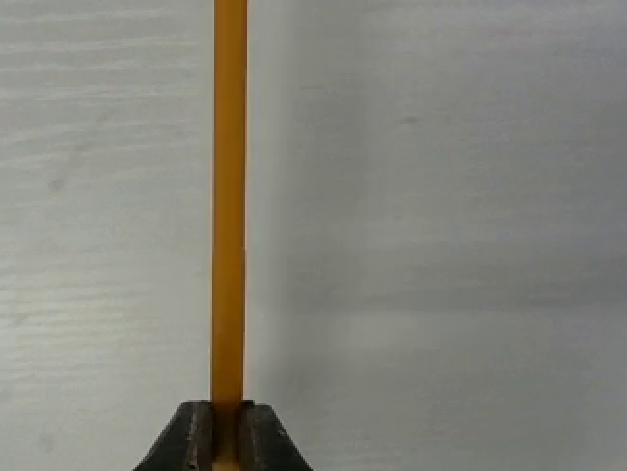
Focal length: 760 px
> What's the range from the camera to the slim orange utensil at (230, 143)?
15.4 centimeters
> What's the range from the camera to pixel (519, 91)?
15.9 centimeters
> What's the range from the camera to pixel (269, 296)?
17.1 centimeters
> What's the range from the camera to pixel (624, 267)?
17.1 centimeters
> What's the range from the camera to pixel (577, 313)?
17.4 centimeters
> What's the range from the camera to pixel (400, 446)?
18.4 centimeters
